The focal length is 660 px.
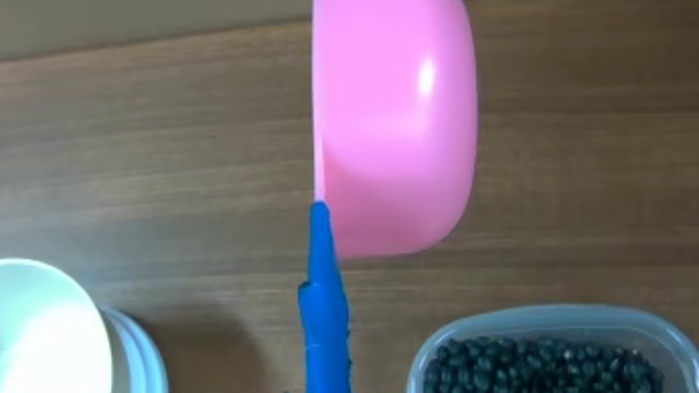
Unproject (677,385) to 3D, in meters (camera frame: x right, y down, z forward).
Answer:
(0.183, 0.106, 0.367)

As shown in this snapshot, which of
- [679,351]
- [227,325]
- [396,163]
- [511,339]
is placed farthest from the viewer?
[227,325]

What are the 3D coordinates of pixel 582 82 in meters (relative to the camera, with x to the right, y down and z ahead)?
(0.181, -0.089, 0.513)

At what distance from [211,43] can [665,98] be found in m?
0.380

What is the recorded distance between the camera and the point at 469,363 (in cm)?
37.5

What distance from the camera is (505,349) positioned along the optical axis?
1.257ft

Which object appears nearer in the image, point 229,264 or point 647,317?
point 647,317

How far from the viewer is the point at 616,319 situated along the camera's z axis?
1.197 ft

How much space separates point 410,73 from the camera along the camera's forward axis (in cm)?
13.2

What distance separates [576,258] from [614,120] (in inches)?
4.49

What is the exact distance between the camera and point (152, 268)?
510mm

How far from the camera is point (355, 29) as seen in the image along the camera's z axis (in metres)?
0.135

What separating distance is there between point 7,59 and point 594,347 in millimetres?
576

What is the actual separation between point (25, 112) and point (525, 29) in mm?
450

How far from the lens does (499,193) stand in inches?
19.19

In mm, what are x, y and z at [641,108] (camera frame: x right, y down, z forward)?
(220, -66, 496)

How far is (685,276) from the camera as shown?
1.449 ft

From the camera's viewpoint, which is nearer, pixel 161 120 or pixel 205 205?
pixel 205 205

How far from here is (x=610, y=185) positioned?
476mm

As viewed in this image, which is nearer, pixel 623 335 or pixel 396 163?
pixel 396 163

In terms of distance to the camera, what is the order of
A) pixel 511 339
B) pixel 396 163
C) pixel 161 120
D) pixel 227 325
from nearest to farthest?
pixel 396 163
pixel 511 339
pixel 227 325
pixel 161 120

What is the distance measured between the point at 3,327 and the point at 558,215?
39.7 centimetres

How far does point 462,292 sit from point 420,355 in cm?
9.6
